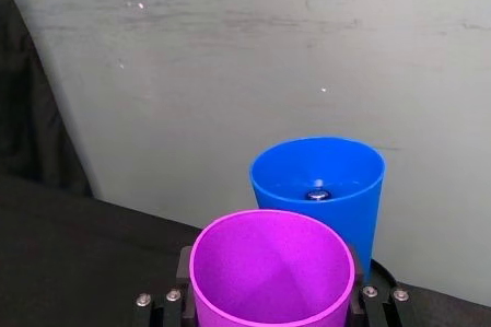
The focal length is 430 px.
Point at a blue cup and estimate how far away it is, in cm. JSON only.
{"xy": [323, 178], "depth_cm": 23.5}
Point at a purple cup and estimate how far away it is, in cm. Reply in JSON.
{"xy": [272, 271], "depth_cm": 15.3}
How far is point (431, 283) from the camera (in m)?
0.717
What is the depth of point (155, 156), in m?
0.920
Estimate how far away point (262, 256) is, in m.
0.152
